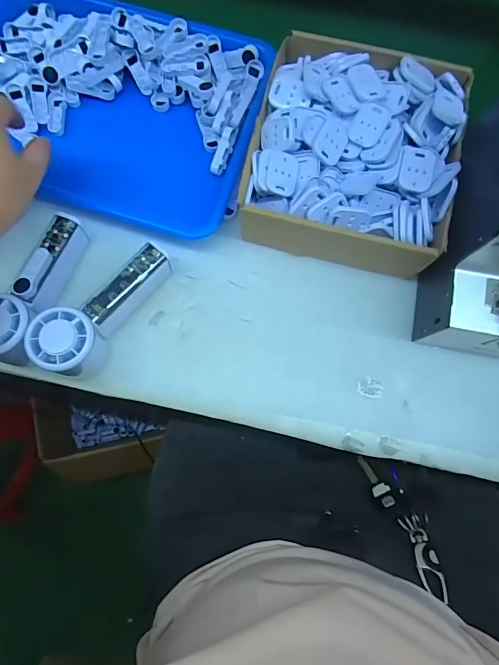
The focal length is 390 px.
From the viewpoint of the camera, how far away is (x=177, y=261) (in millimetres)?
419

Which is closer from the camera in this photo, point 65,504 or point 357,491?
point 357,491

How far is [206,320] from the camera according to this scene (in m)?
0.40

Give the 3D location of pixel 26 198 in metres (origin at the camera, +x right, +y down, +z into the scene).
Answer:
(-0.193, -0.116, 0.335)

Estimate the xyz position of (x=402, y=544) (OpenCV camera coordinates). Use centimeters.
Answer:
(16.4, 22.7, 41.4)

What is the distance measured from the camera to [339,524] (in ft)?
1.35

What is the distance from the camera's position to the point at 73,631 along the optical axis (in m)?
0.77

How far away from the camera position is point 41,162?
0.35 meters

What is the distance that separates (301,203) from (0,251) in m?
0.29

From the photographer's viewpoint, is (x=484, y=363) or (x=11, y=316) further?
(x=484, y=363)

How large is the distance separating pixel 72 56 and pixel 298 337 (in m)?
0.39

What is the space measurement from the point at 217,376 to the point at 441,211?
26.2 centimetres

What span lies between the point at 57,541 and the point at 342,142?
0.95 meters

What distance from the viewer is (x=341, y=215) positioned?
1.164ft

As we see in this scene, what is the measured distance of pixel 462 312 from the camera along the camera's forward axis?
351 millimetres

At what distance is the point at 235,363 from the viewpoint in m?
0.39

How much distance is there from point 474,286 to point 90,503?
2.943 feet

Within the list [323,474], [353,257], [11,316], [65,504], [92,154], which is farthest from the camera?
[65,504]

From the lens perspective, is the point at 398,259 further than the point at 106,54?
No

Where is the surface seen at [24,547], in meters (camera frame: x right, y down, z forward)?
(-0.483, 0.462, 0.830)

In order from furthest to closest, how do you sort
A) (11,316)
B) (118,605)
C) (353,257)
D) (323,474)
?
1. (118,605)
2. (323,474)
3. (353,257)
4. (11,316)

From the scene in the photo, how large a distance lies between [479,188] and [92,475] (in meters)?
0.93

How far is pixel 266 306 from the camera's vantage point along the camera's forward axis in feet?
1.31
